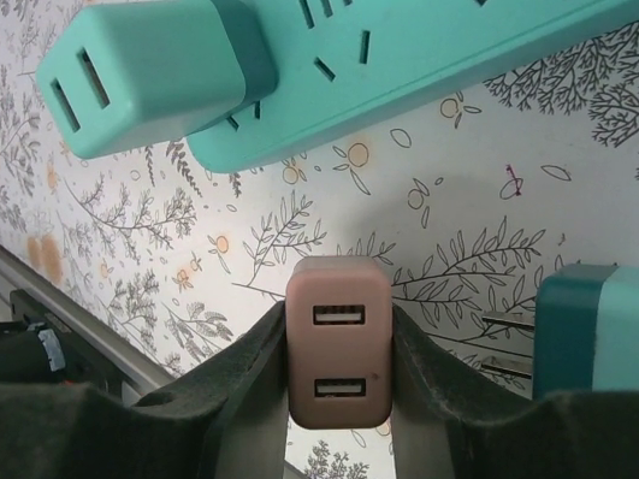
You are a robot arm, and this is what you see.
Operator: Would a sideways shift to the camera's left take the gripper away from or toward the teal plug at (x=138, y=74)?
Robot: toward
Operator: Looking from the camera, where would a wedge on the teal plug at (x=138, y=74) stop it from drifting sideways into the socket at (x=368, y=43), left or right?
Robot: right
